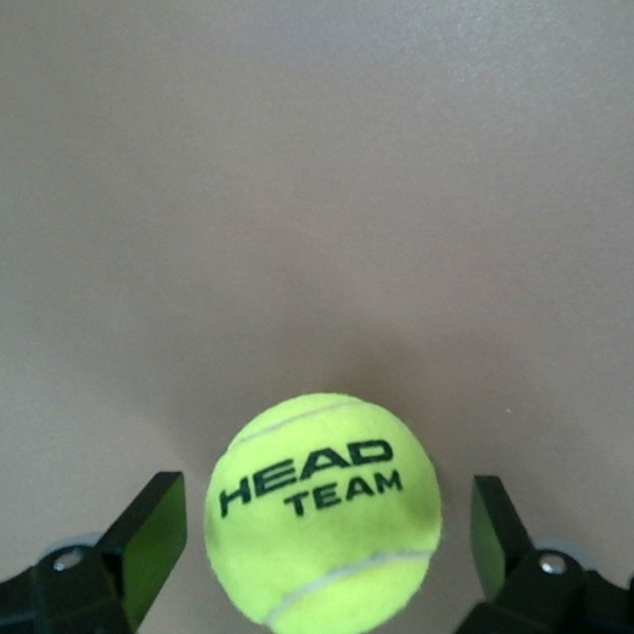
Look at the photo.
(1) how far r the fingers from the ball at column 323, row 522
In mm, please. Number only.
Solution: 39
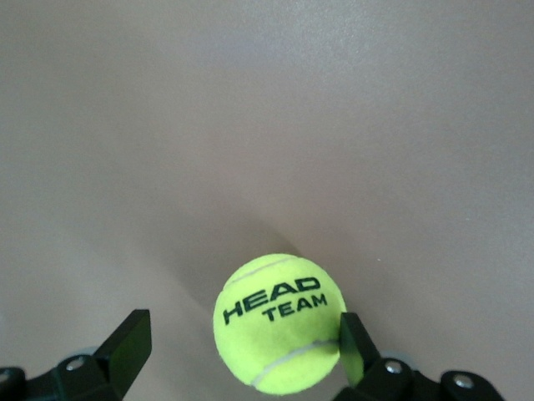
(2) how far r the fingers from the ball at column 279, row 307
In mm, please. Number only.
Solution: 33
